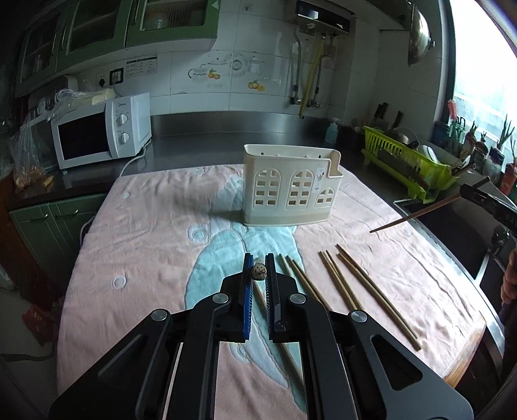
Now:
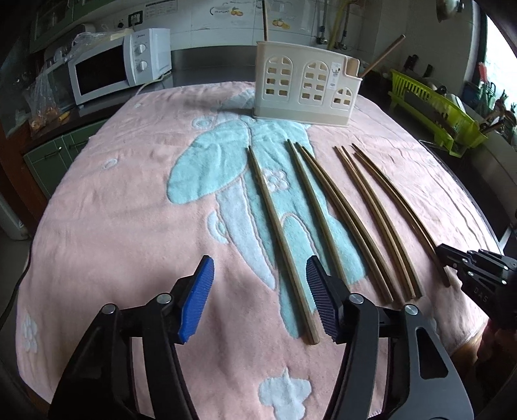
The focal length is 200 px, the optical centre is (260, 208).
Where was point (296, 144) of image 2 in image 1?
[287, 258]
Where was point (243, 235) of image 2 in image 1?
[259, 355]
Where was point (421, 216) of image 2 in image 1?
[395, 300]
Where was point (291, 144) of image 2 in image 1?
[283, 259]
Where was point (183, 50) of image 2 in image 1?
[162, 115]
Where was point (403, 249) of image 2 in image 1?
hidden
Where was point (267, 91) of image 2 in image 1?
[257, 202]
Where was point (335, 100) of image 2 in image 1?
[318, 201]
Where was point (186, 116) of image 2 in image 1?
[180, 223]
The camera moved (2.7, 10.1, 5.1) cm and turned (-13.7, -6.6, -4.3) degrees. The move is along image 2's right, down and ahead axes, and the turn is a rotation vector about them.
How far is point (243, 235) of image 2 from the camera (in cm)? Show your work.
In image 1: (259, 355)
Lens distortion: too large to triangulate
Depth: about 17.5 cm
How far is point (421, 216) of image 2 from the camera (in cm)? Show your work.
In image 1: (395, 300)
Lens distortion: too large to triangulate
Depth: about 20.8 cm
